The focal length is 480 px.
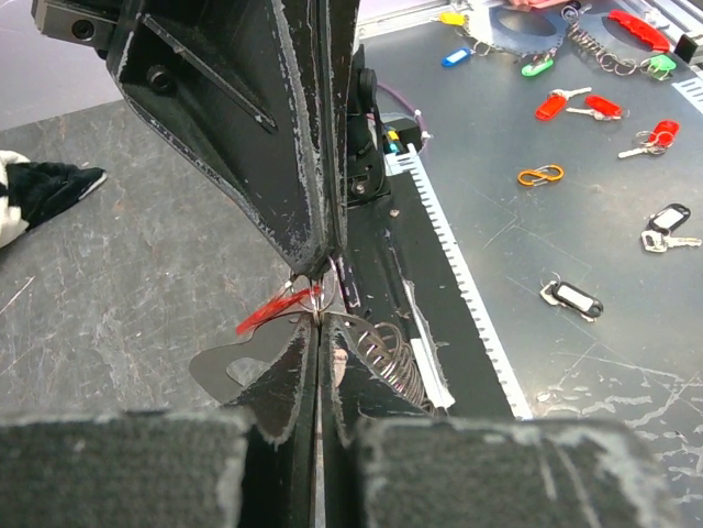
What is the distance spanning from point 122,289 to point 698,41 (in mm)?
778

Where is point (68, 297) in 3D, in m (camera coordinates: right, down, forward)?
(-0.334, 0.040, 0.540)

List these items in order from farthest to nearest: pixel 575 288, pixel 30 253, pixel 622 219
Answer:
pixel 30 253 → pixel 622 219 → pixel 575 288

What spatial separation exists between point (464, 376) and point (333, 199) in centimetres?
34.7

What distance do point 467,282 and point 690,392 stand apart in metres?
0.203

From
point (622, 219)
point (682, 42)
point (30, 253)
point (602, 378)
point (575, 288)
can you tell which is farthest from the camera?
point (682, 42)

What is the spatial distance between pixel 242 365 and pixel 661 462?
36.2 cm

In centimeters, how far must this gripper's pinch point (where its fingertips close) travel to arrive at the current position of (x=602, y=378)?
36.0

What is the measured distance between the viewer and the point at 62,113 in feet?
2.631

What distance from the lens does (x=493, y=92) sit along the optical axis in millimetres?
655

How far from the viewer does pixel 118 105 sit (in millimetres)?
760

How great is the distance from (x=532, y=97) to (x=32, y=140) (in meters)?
0.762

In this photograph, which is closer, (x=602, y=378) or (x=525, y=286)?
(x=602, y=378)

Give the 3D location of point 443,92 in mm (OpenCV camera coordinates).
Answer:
(127, -238, 669)

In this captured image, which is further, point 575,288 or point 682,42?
point 682,42

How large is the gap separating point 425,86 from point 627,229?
1.099 feet

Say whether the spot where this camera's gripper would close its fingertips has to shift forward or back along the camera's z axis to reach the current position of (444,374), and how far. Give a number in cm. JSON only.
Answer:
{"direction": "forward", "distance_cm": 28.6}

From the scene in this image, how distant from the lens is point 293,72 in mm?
110

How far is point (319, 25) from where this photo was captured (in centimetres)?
11.5

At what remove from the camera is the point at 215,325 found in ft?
1.626

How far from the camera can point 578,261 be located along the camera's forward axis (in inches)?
19.20

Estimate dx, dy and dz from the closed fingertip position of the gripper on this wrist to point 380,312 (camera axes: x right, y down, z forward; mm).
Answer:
(39, 30, 332)

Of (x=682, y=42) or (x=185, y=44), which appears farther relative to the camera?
(x=682, y=42)

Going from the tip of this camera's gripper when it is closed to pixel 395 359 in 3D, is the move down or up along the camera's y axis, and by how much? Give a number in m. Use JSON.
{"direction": "down", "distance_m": 0.070}

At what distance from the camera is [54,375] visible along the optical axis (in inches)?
18.96

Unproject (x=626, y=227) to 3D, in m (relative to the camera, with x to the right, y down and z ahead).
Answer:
(0.284, -0.038, 0.505)

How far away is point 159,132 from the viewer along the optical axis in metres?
0.131
